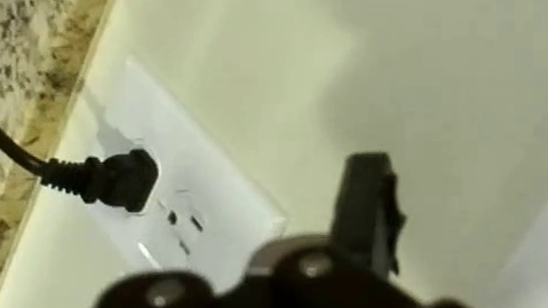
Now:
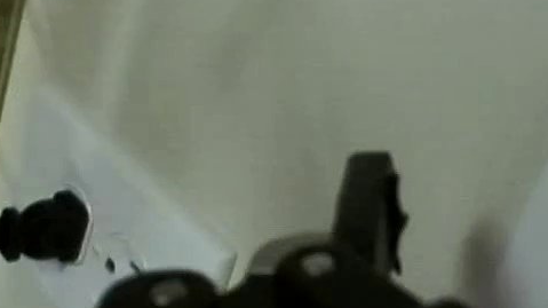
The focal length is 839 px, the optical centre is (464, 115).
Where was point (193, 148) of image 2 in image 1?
[263, 122]
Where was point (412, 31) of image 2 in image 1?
[471, 40]
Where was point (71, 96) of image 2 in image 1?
[156, 68]
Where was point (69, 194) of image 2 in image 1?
[143, 152]
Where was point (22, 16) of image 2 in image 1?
out of view
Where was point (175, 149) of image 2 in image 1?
[246, 122]
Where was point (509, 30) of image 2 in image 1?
out of view
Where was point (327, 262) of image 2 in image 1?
on the gripper
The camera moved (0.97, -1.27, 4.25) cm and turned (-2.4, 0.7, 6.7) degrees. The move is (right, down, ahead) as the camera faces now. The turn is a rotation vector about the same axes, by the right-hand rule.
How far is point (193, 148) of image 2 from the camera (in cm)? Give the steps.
Match in image 1: (263, 122)
Lens distortion: small
Corrected for the turn = (263, 122) rotated by (2.4, -0.7, -6.7) degrees = (252, 111)
Parallax in x = 252 − 193 = 59 px
Pixels from centre = 252 − 464 = -212 px
Depth = (focal length × move right − pixels from centre × move ahead) ÷ parallax = (839 × 0.97 − (-212) × 4.25) ÷ 59 = (813.83 − (-901)) ÷ 59 = 1714.83 ÷ 59 = 29.1 cm
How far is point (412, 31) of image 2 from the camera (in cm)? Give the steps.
Match in image 1: (471, 40)
Lens distortion: small
Corrected for the turn = (471, 40) rotated by (2.4, -0.7, -6.7) degrees = (450, 5)
Parallax in x = 450 − 412 = 38 px
Pixels from centre = 450 − 464 = -14 px
Depth = (focal length × move right − pixels from centre × move ahead) ÷ parallax = (839 × 0.97 − (-14) × 4.25) ÷ 38 = (813.83 − (-59.5)) ÷ 38 = 873.33 ÷ 38 = 23.0 cm
